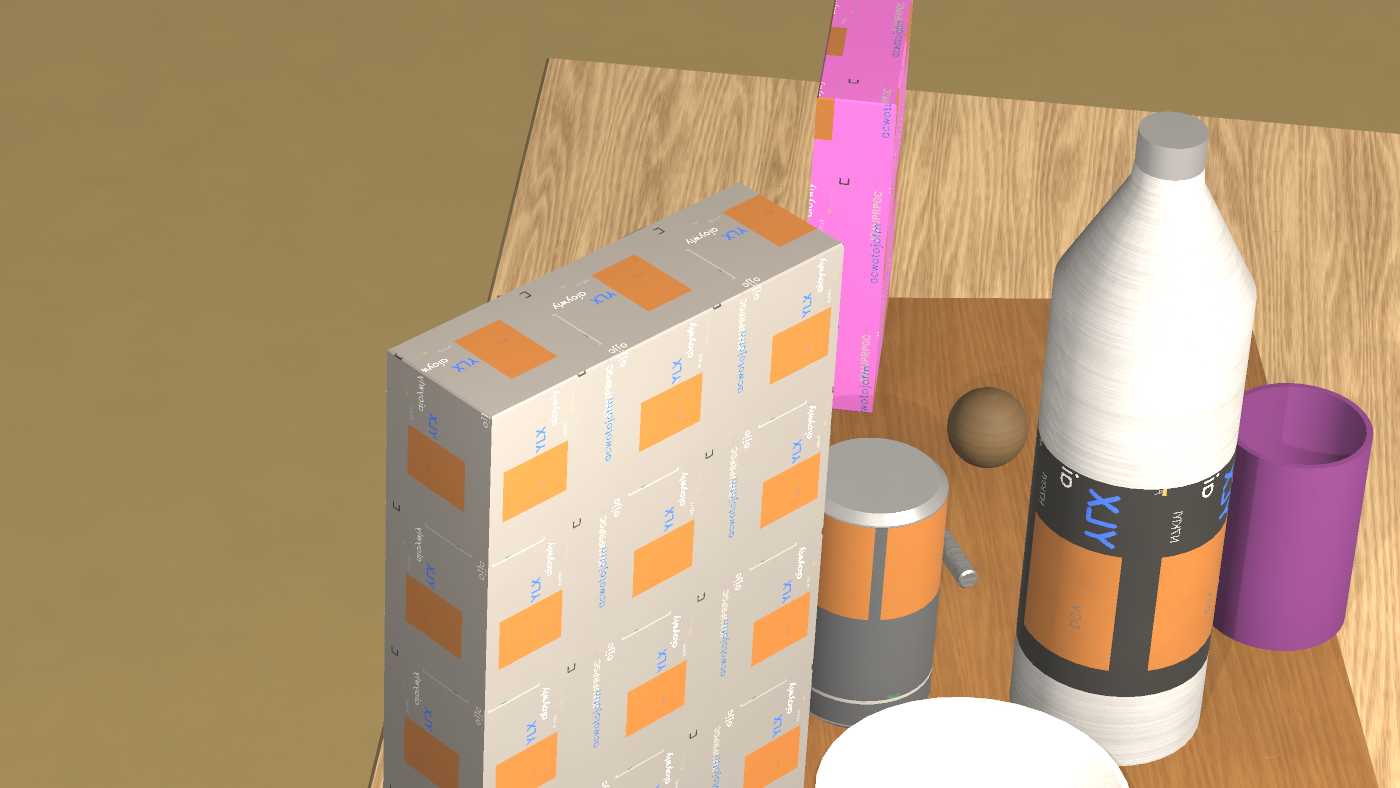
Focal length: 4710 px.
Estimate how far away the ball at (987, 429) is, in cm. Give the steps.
True span ≈ 3.9 cm
Edges: (987, 387), (987, 467)
Span in pixels = 467 - 387 = 80 px
Distance = focal length × true span / span in pixels = 4710 × 3.9 / 80 = 229.6 cm
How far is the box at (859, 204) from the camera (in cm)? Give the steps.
True span ≈ 4.1 cm
Edges: (810, 200), (895, 207)
Span in pixels = √((895 - 810)² + (207 - 200)²) = 85 px
Distance = focal length × true span / span in pixels = 4710 × 4.1 / 85 = 227.2 cm
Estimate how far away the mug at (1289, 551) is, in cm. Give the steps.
True span ≈ 12.5 cm
Edges: (1276, 650), (1312, 386)
Span in pixels = √((1312 - 1276)² + (650 - 386)²) = 266 px
Distance = focal length × true span / span in pixels = 4710 × 12.5 / 266 = 221.3 cm
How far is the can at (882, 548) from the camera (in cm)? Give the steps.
True span ≈ 12.6 cm
Edges: (870, 714), (891, 440)
Span in pixels = √((891 - 870)² + (714 - 440)²) = 275 px
Distance = focal length × true span / span in pixels = 4710 × 12.6 / 275 = 215.8 cm
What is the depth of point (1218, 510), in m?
2.074
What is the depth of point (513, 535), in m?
1.826
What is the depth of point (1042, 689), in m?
2.126
